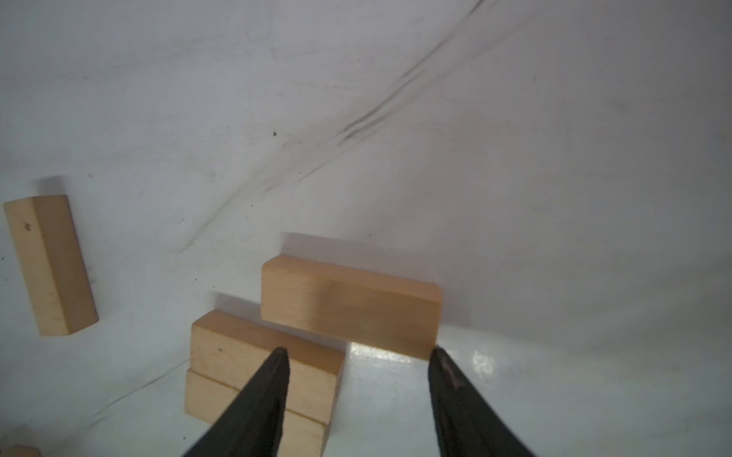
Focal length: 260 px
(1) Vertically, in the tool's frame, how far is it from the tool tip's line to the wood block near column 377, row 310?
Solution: Just 0.010 m up.
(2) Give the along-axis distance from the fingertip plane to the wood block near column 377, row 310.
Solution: It's 0.014 m.
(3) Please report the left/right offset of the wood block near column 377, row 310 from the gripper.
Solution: About 0.009 m to the right, I think.
